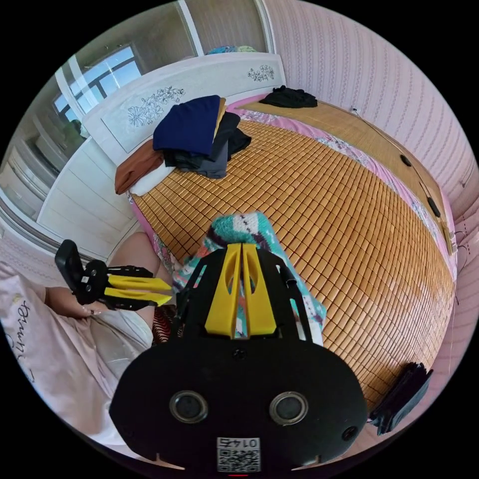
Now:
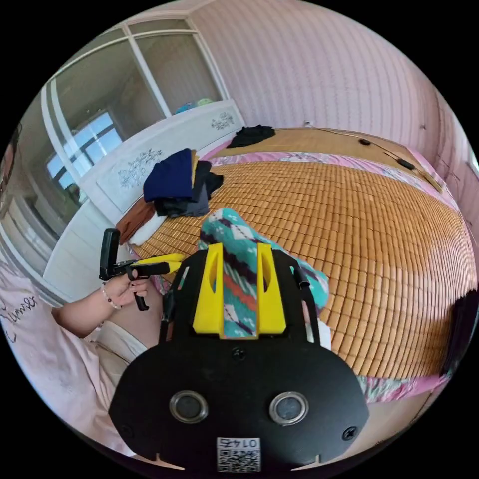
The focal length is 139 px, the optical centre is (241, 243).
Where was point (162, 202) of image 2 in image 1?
[173, 154]
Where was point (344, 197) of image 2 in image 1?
[369, 216]
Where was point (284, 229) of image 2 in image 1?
[302, 228]
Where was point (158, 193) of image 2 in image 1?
[171, 145]
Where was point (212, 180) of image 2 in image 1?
[237, 141]
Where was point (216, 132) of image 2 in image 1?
[252, 82]
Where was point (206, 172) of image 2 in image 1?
[232, 129]
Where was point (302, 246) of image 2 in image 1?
[313, 255]
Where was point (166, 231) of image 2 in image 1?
[173, 186]
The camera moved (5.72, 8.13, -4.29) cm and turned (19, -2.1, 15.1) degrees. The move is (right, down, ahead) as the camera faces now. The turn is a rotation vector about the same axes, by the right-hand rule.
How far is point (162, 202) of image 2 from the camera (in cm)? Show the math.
In image 1: (173, 154)
Lens distortion: too large to triangulate
Depth by eye ≈ 57.5 cm
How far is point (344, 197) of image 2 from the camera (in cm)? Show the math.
In image 1: (369, 216)
Lens distortion: too large to triangulate
Depth by eye ≈ 42.0 cm
